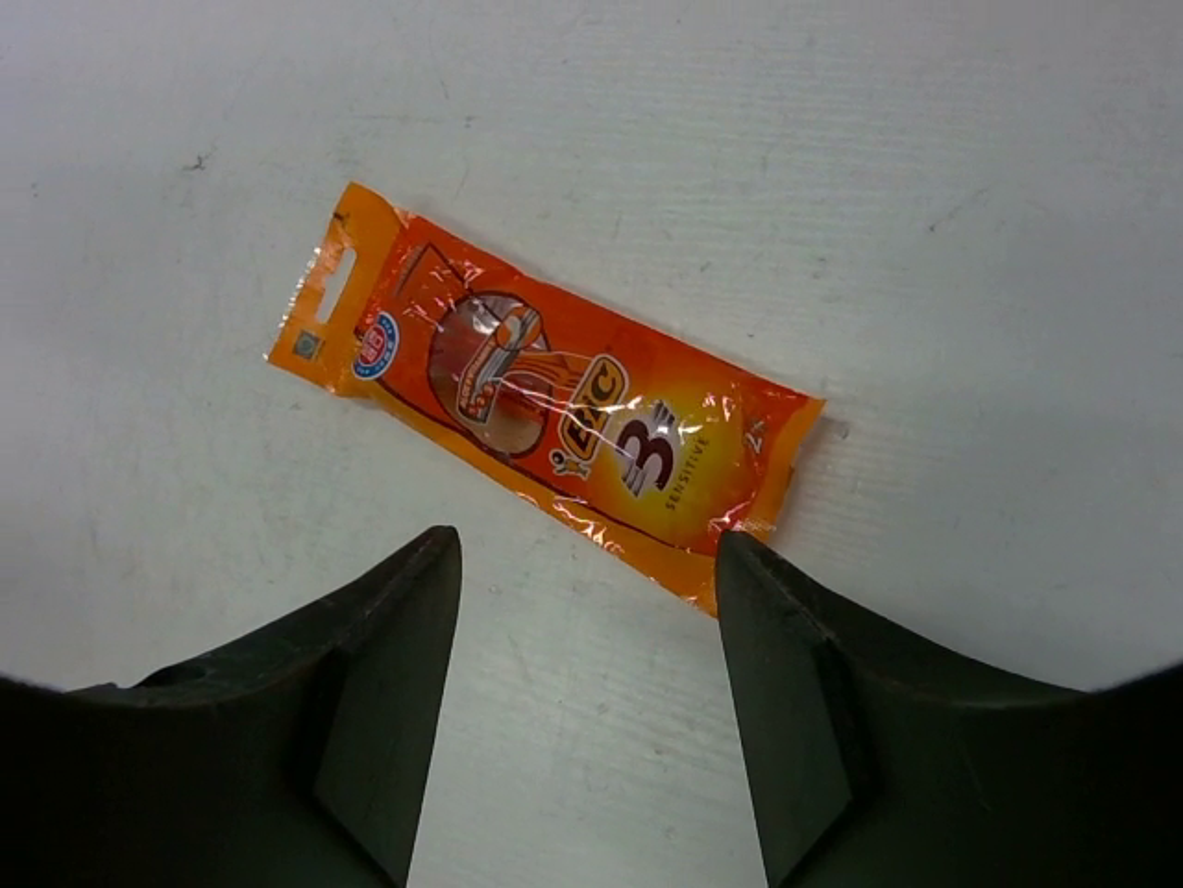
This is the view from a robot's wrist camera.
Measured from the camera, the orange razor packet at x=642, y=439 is 22.1 cm away.
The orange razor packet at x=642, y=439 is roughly 6.6 cm across.
